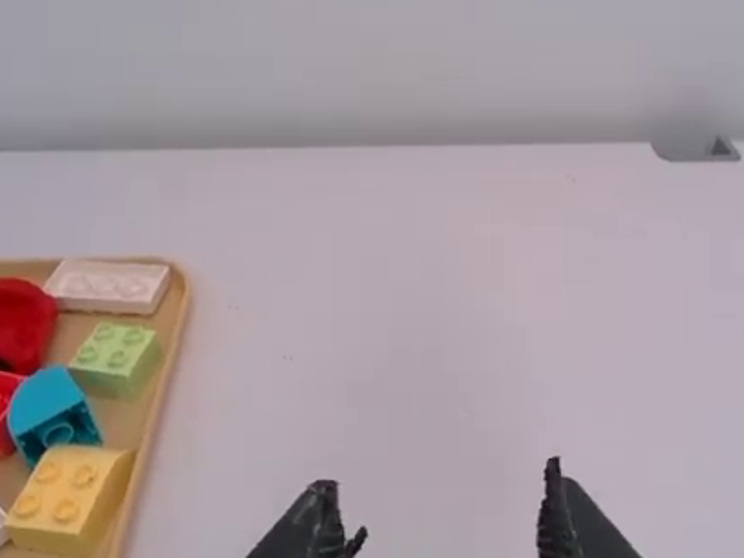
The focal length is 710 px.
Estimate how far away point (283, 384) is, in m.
0.362
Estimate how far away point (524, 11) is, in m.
0.523
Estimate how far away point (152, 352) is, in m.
0.360
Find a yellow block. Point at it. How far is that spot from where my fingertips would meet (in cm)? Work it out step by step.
Where the fingertips would meet: at (437, 519), depth ≈ 9.5 cm
Yellow block: at (67, 499), depth ≈ 28.4 cm
Forward = object depth - fingertip depth = 28.4 - 9.5 = 18.9 cm
Right of the fingertips ≈ -14.9 cm
Down from the fingertips ≈ 6.1 cm
Straight-line distance = sqrt(forward^2 + right^2 + down^2) = sqrt(18.9^2 + (-14.9)^2 + 6.1^2) = 24.8 cm
